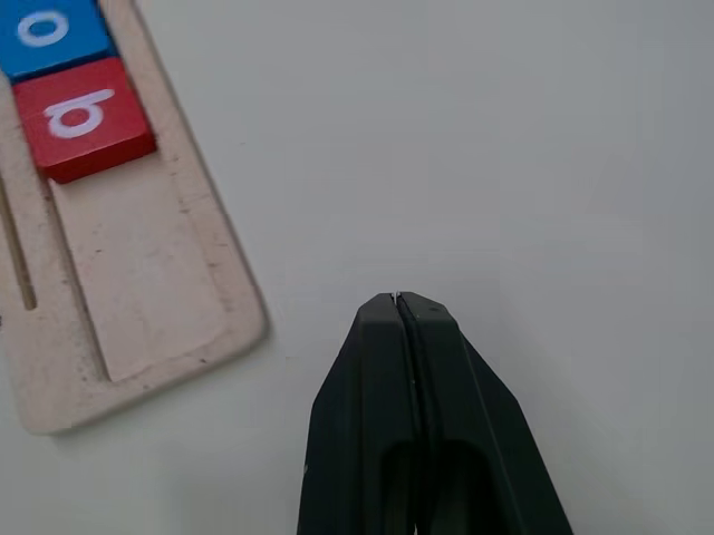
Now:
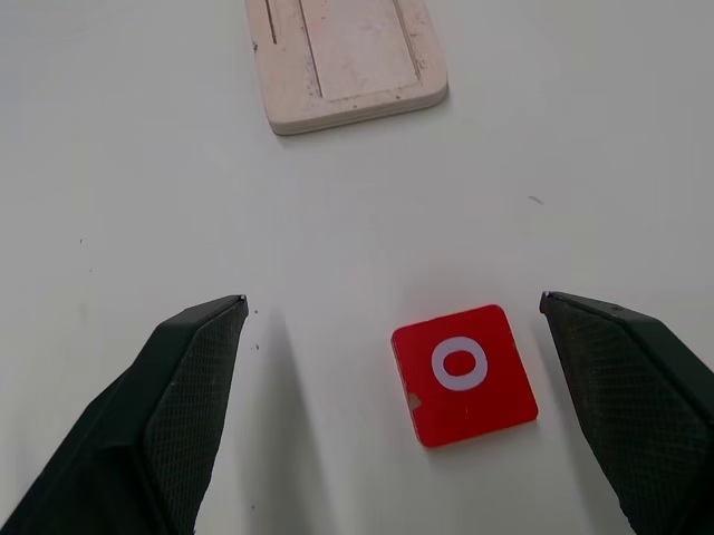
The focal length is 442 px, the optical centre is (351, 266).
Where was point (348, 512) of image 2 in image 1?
out of view
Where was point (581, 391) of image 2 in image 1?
on the gripper
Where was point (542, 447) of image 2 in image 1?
out of view
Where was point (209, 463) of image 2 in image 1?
on the gripper
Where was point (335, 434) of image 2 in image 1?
out of view
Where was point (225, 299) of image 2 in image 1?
out of view
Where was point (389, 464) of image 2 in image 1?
out of view
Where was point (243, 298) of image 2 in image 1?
out of view
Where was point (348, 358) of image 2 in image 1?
out of view
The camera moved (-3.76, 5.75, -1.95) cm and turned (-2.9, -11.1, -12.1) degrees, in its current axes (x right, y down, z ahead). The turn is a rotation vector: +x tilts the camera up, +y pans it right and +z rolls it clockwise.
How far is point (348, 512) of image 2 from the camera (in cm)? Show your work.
Match in image 1: out of view, so can't triangulate
Depth ~ 11.9 cm
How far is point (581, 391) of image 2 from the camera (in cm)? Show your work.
Match in image 1: it moves with the camera, so can't triangulate
Depth ~ 8.8 cm
